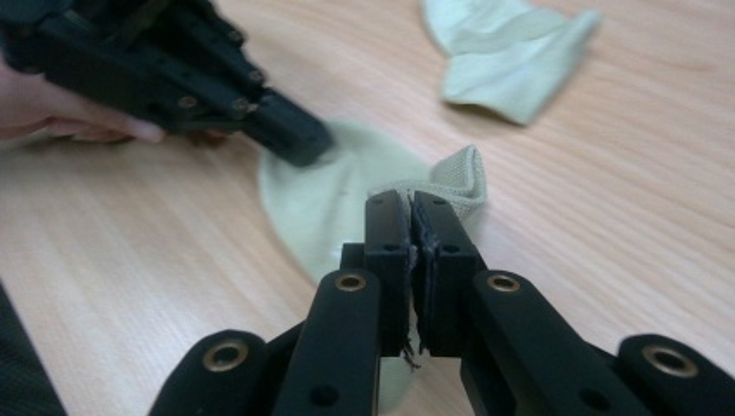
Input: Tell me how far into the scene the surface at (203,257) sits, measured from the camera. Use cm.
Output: 18.2 cm, roughly.
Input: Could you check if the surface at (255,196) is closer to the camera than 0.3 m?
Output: Yes
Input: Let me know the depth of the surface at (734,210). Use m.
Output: Around 0.174 m.
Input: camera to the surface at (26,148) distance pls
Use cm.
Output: Somewhere near 22.5 cm.
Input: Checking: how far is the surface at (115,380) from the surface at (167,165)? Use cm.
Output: The distance is about 11.2 cm.
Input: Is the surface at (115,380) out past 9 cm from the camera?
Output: Yes
